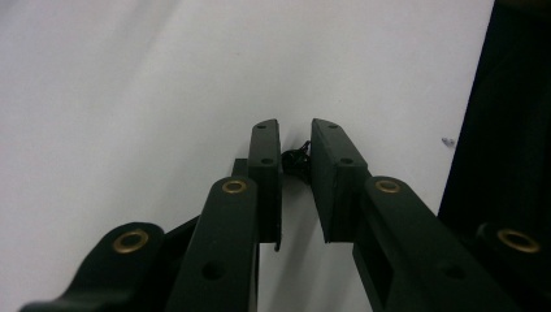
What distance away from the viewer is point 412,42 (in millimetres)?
124

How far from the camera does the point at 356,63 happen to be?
12.1cm

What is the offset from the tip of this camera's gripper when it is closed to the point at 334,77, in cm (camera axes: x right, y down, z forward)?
(1.5, -4.0, 0.7)

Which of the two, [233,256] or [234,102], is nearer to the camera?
[233,256]

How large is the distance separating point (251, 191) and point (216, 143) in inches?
1.83

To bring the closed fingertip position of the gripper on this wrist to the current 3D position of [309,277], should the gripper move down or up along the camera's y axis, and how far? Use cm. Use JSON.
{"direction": "down", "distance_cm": 3.6}

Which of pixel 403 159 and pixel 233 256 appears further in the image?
pixel 403 159

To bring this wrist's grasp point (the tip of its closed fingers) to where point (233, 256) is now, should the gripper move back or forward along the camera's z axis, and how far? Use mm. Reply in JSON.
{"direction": "back", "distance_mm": 60}

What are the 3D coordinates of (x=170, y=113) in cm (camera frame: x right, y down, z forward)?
(-4.3, -1.7, 11.6)

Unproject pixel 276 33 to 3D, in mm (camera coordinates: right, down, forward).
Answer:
(1, -55, 126)

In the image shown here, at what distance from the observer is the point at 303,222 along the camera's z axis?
0.342ft

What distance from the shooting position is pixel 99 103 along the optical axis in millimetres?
118

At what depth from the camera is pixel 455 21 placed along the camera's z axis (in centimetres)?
12.6

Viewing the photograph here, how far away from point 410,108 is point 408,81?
1.3cm

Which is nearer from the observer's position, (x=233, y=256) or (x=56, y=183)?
(x=233, y=256)

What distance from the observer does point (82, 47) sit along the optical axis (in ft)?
0.411

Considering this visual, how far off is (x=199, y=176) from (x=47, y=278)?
64 millimetres

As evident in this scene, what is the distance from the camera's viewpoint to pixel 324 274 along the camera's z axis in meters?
0.099

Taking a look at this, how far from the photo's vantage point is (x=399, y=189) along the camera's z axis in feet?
0.232

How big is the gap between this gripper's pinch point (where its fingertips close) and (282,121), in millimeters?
22

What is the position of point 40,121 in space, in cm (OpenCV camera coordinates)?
(-9.7, -1.4, 11.6)

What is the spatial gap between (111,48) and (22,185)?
0.067 m

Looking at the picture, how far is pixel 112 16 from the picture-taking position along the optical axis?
0.130 metres

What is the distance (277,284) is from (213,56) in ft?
0.314
